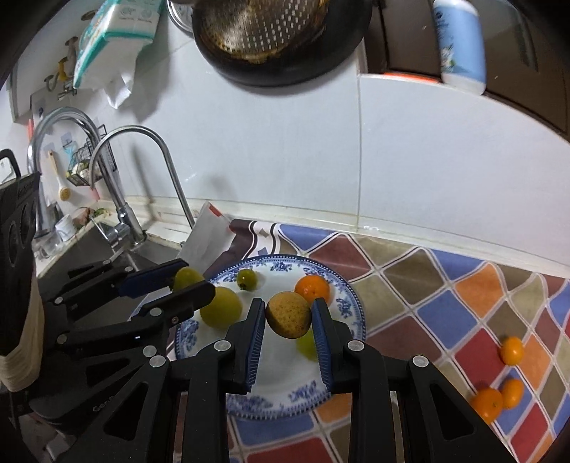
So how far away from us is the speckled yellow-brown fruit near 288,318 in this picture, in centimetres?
11.4
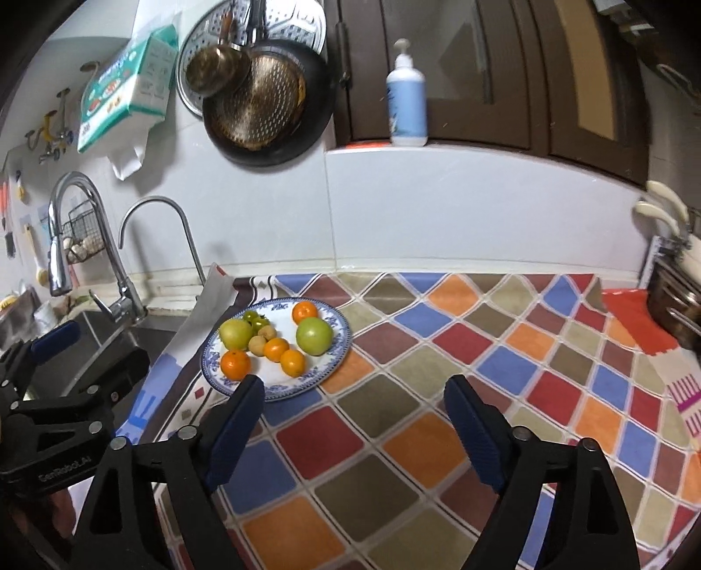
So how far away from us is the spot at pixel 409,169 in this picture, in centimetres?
37.1
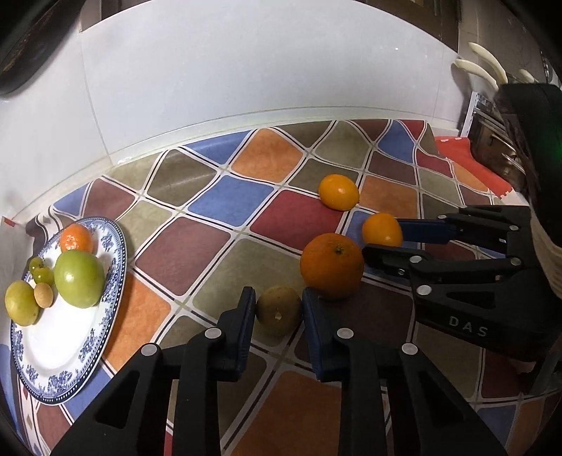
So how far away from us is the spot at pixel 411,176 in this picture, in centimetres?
24.4
